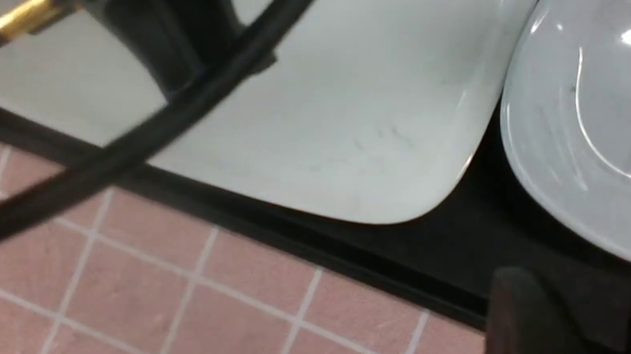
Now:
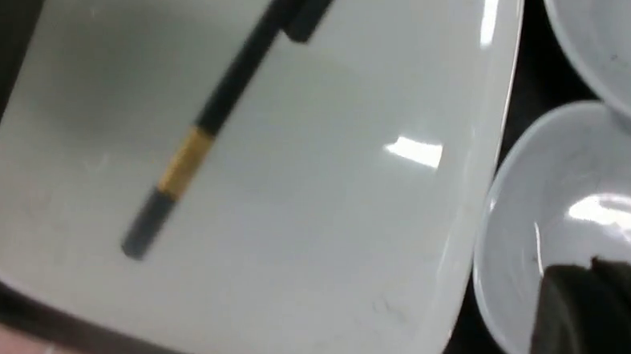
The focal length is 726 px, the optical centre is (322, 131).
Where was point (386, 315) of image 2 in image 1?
[394, 143]
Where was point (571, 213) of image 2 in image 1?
[624, 38]
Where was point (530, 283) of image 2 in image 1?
[564, 117]
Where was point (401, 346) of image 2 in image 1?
[407, 178]
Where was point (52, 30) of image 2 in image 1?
out of view
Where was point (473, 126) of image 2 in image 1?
out of view
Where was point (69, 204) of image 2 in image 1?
out of view
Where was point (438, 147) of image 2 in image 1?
out of view
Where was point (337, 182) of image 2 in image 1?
out of view
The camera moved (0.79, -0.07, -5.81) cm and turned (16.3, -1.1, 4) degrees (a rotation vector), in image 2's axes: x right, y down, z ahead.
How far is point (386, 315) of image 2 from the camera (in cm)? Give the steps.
Match in image 1: (394, 143)
Lens distortion: small
With the camera's turn undone = (394, 143) rotated by (-16.3, 1.1, -4) degrees = (420, 351)
Parallax in y = 351 - 315 = 36 px
Pixels from centre = 351 - 131 = 220 px
Depth = (focal length × move down - pixels from centre × move ahead) / parallax = (726 × (-0.07) - 220 × (-5.81)) / 36 = (-50.82 - (-1278.2)) / 36 = 1227.38 / 36 = 34.1 cm
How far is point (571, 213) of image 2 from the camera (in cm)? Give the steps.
Match in image 1: (624, 38)
Lens distortion: small
With the camera's turn undone = (624, 38) rotated by (-16.3, 1.1, -4) degrees = (641, 224)
Parallax in x = 641 - 571 = 70 px
Pixels from centre = 641 - 322 = 319 px
Depth = (focal length × move right - pixels from centre × move ahead) / parallax = (726 × 0.79 - 319 × (-5.81)) / 70 = (573.54 - (-1853.39)) / 70 = 2426.93 / 70 = 34.7 cm
